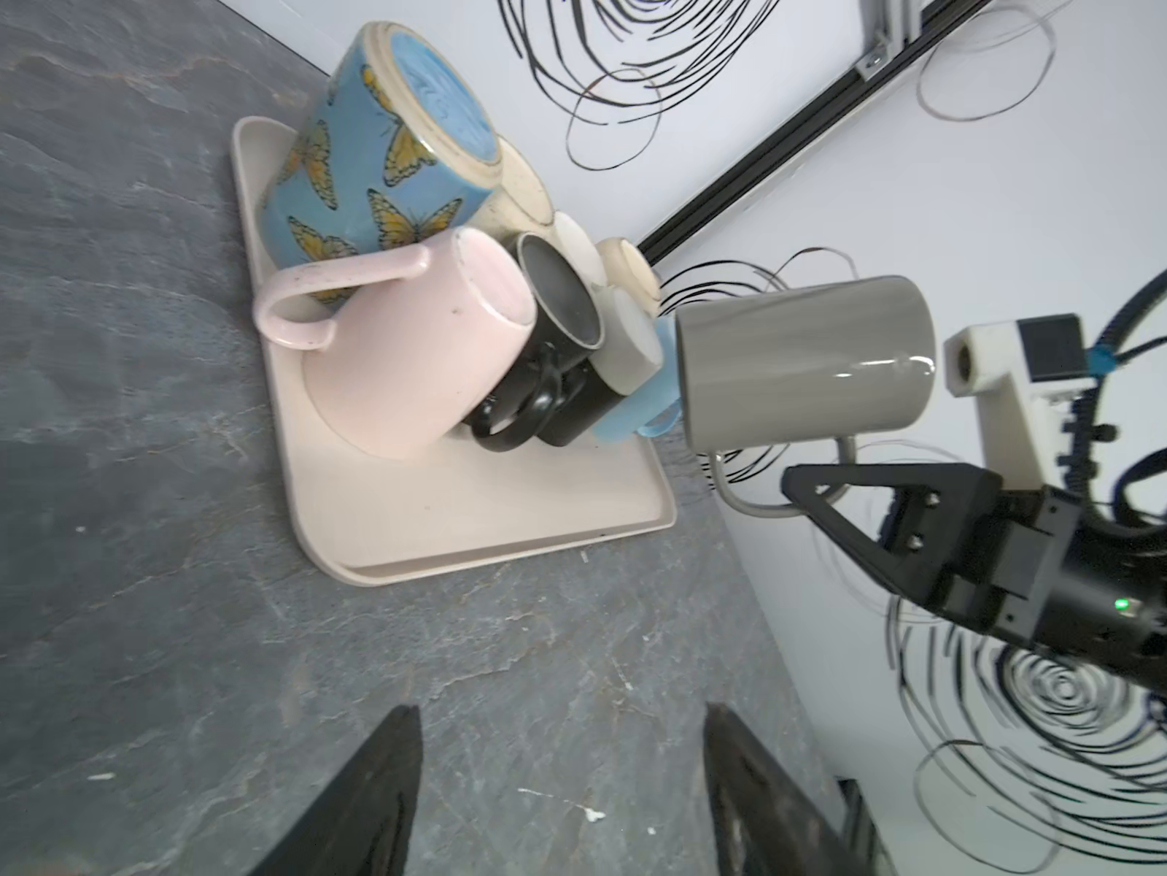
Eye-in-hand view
Prompt: Could you tell me how long the grey mug at pixel <802, 359> is in the real world, in cm?
Response: 11.5 centimeters

Prompt: What depth would a depth sensor at the camera report for the tray, in cm?
Response: 29.8 centimeters

Prompt: How far does the camera sit from the black mug at pixel <561, 304>, in cm?
Response: 29.1 centimeters

